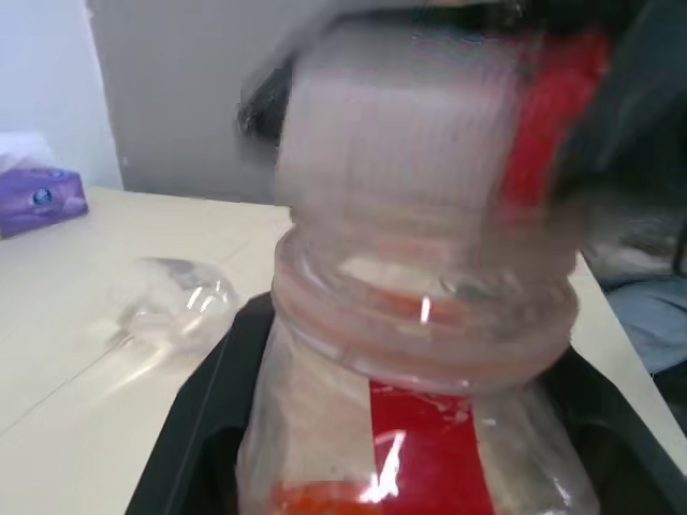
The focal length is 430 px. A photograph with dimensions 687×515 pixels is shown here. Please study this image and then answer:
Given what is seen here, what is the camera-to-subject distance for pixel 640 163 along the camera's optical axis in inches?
2.48

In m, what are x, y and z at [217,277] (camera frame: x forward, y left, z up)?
(0.310, 0.093, -0.013)

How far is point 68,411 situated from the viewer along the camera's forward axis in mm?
262

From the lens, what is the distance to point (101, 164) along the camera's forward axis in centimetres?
74.3

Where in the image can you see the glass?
[173,305]

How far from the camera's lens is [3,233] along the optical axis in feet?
1.66

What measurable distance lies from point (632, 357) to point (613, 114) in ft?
1.06

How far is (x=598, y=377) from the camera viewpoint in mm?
70

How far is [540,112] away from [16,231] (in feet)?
2.06

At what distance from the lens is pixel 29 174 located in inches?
21.11

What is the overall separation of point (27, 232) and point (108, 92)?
315 mm

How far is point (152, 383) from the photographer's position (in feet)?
0.93

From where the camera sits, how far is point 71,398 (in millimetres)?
272

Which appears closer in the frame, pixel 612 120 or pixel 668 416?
pixel 612 120

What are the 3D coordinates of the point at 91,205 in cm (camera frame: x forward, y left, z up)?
(63.4, 38.1, 8.3)

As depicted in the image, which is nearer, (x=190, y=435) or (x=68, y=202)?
(x=190, y=435)

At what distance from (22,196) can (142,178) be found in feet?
0.88

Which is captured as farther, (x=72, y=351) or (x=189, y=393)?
(x=72, y=351)
